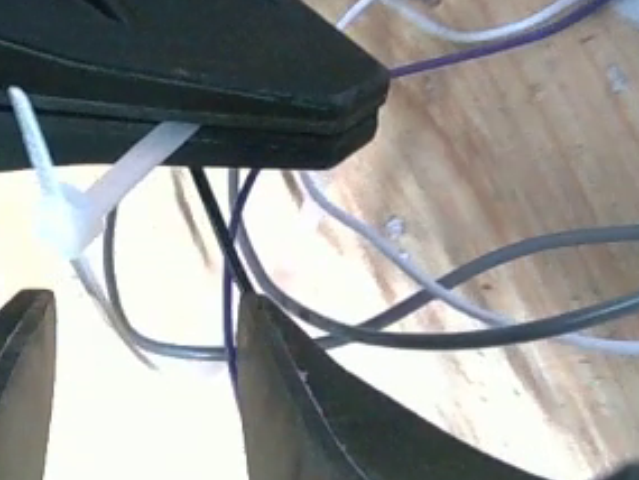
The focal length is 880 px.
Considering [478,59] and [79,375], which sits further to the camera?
[79,375]

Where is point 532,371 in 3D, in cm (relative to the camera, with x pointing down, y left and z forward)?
(2.5, -4.0, 17.8)

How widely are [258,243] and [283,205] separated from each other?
12 mm

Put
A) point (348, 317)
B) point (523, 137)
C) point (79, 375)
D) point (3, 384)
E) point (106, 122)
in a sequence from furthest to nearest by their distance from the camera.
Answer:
point (79, 375) → point (348, 317) → point (523, 137) → point (106, 122) → point (3, 384)

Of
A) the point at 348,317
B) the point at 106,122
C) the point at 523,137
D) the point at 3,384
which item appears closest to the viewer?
the point at 3,384

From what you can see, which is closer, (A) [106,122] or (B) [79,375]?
(A) [106,122]

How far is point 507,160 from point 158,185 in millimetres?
99

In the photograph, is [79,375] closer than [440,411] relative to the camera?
No

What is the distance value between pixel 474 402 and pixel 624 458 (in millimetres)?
29

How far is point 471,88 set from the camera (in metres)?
0.18

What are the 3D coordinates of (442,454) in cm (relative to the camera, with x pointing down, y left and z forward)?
(1.9, -1.1, 8.4)

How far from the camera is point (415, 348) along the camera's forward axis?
19.2 centimetres

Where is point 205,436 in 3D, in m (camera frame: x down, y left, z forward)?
(0.051, 0.030, 0.228)

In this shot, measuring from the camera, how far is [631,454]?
167 millimetres

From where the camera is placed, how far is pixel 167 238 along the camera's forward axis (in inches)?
9.28

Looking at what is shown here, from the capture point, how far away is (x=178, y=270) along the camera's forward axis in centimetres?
23.3

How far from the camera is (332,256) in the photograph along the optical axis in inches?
8.04

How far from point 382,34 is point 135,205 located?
88mm

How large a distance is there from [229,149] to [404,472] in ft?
0.21

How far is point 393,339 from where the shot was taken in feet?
0.64

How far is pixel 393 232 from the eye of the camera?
195 mm

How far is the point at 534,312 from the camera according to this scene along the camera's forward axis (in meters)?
0.18

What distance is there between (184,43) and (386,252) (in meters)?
0.08
